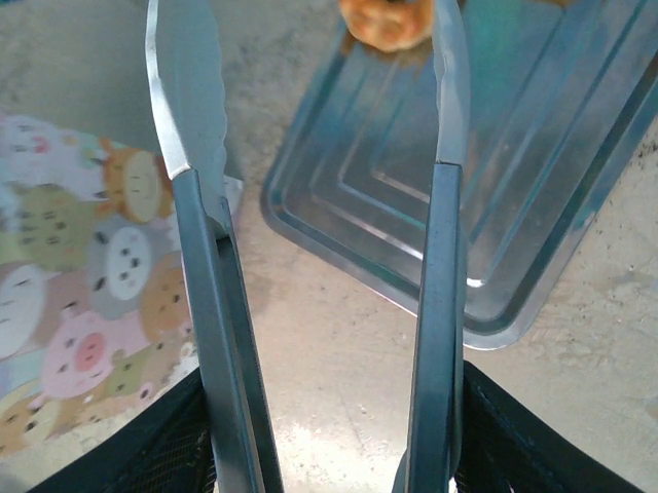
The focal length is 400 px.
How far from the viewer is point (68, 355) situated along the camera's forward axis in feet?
0.834

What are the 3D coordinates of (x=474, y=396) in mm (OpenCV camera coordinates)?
(28, 29, 76)

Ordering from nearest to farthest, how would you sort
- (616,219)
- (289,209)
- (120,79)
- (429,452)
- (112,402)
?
1. (429,452)
2. (616,219)
3. (112,402)
4. (289,209)
5. (120,79)

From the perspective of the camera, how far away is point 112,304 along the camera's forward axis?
278 millimetres

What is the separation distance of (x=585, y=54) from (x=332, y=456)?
38.3 centimetres

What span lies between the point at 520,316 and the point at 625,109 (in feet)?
0.541

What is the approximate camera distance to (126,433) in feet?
0.204

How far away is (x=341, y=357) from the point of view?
358 mm

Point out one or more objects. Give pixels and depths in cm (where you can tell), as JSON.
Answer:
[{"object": "tray", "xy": [535, 257], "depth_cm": 29.9}, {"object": "ring pastry", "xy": [388, 23]}]

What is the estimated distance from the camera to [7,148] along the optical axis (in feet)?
0.718

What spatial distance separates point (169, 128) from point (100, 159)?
0.676ft

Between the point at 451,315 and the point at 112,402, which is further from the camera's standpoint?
the point at 112,402

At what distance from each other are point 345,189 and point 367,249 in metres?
0.058

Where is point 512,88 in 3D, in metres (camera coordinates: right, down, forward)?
(0.144, -0.122, 0.313)

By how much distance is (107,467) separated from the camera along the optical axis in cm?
5.4

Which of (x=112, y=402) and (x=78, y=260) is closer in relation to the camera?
(x=78, y=260)

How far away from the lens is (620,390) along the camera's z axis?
0.274 m

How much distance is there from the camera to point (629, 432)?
27.1 cm
